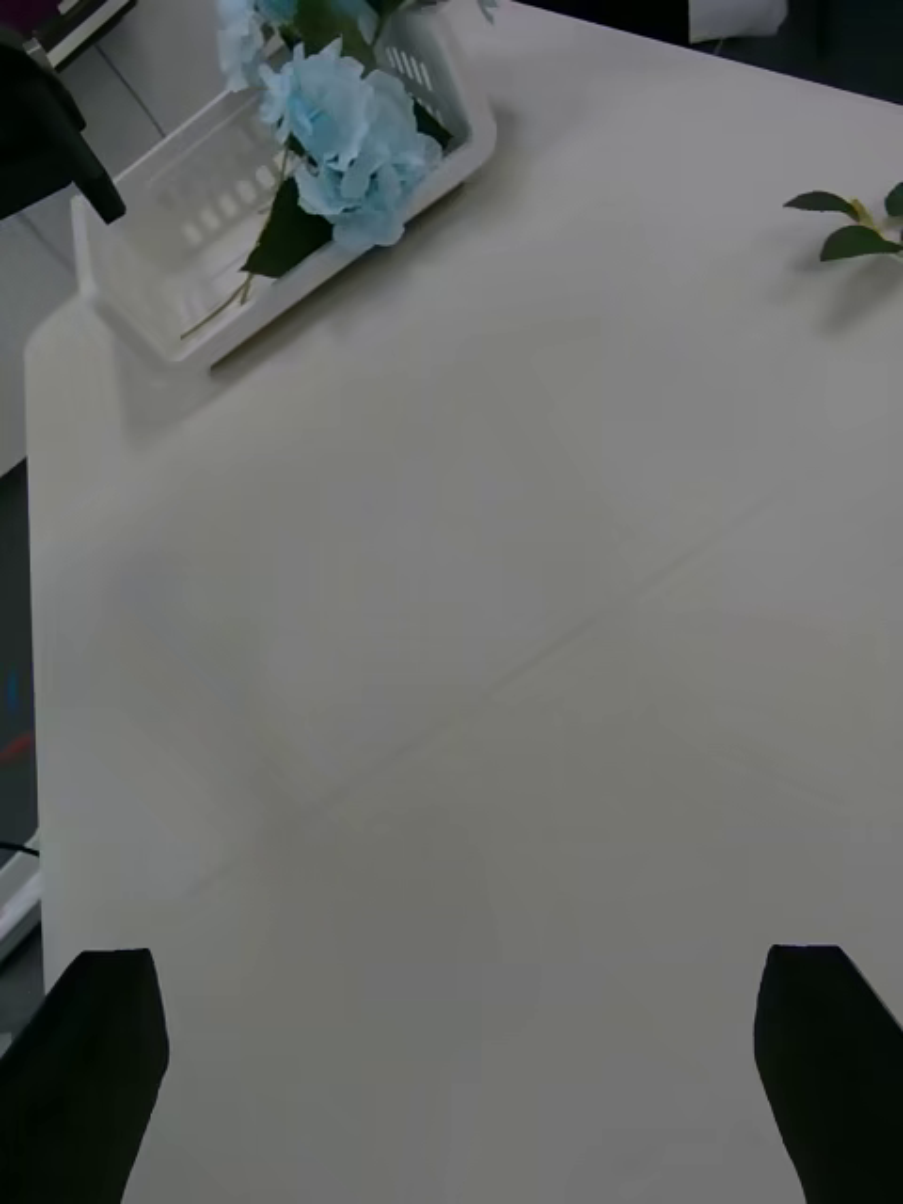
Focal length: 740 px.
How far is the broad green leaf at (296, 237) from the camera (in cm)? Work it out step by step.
Real size ≈ 4.6 cm
Edge pixels: (267, 224), (318, 247)
Size in pixels = √((318 - 267)² + (247 - 224)²) = 56 px
Depth = focal length × real size / size in pixels = 740 × 4.6 / 56 = 60.8 cm
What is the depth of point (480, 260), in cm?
59.0
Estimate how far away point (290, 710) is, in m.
0.43
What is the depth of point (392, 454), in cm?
51.3
